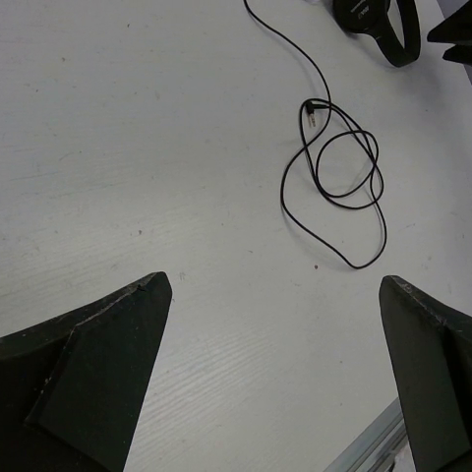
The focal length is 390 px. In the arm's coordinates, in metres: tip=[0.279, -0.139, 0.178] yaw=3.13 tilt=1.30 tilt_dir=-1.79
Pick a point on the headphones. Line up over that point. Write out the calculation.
Headphones: pixel (358, 17)
Where the gripper would land: (145, 325)
Gap right in the image ≈ 0.197 m
Gap up in the image ≈ 0.385 m
Image right, in the arm's axes = (cos(yaw), sin(yaw)) = (cos(3.13), sin(3.13)) = (-1.000, 0.012)
Image up, in the arm's axes = (-sin(yaw), cos(yaw)) = (-0.012, -1.000)
Move = gap right * image right + gap up * image up = 0.197 * (-1.000, 0.012) + 0.385 * (-0.012, -1.000) = (-0.202, -0.383) m
Target = tip + move = (0.279, -0.139) + (-0.202, -0.383) = (0.077, -0.522) m
Distance to move = sqrt((-0.202)^2 + (-0.383)^2) = 0.433 m
Lined up before the move (within 0.02 m)? 0.433 >= 0.02, so no
